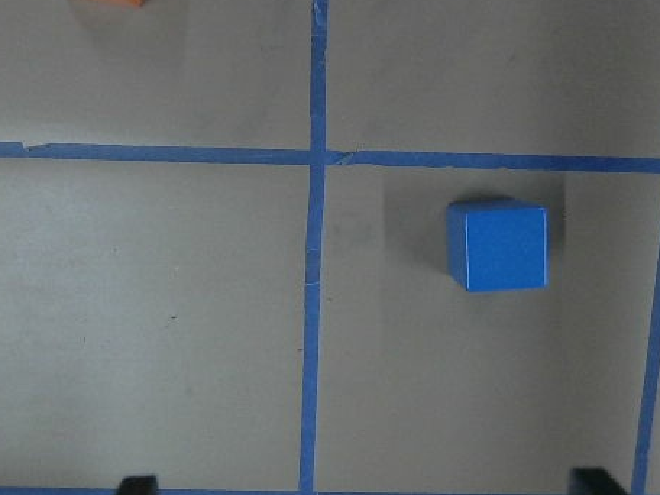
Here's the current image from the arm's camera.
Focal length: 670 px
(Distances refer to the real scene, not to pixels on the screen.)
From pixel column 608, row 471 to pixel column 543, row 356 it is 10.0 cm.
The 3D distance between pixel column 320, row 233 and pixel column 333, row 68 comes to 10.7 cm.
Pixel column 543, row 356 has a depth from the camera of 47.1 cm.
